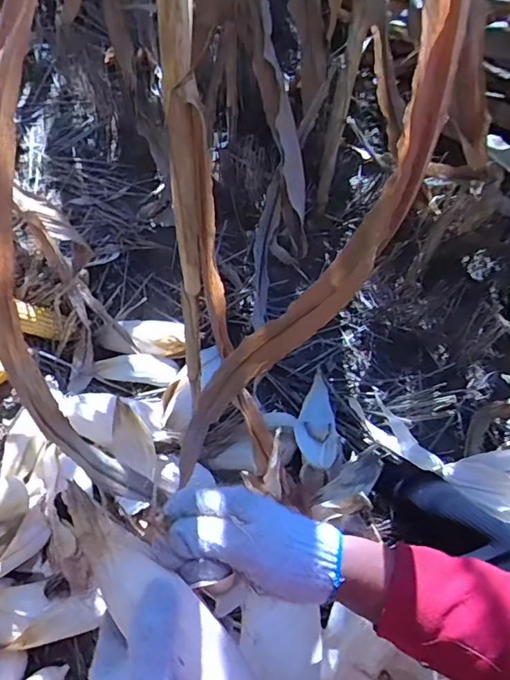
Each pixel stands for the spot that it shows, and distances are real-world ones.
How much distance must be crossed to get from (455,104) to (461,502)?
29.00 inches

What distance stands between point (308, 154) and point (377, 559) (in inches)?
37.98

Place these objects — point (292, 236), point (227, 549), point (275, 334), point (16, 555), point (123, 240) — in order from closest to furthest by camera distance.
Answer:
point (227, 549) < point (275, 334) < point (16, 555) < point (292, 236) < point (123, 240)

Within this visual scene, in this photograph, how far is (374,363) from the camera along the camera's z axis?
1017 millimetres

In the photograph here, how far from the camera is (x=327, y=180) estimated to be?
111.4 cm

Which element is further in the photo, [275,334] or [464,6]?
[275,334]

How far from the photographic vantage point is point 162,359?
0.951 m

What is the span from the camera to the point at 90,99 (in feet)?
4.312

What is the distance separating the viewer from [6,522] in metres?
0.646

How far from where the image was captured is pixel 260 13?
863mm

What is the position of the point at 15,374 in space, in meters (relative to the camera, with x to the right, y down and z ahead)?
(-0.227, 0.032, 0.479)

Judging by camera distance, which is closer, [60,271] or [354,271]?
[354,271]

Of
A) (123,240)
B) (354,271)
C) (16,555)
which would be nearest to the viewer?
(354,271)

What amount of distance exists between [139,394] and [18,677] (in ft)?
1.487

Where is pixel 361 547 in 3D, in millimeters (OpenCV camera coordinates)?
(77, 151, 367)

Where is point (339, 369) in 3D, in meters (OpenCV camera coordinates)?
(0.169, 0.059, 1.009)

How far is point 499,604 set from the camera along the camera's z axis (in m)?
0.343

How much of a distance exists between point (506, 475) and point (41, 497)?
0.740m

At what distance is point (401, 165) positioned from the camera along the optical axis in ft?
1.151

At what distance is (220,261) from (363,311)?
326 mm

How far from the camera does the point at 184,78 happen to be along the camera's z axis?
331 millimetres

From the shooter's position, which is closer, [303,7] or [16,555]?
[16,555]

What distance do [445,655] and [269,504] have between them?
0.153m
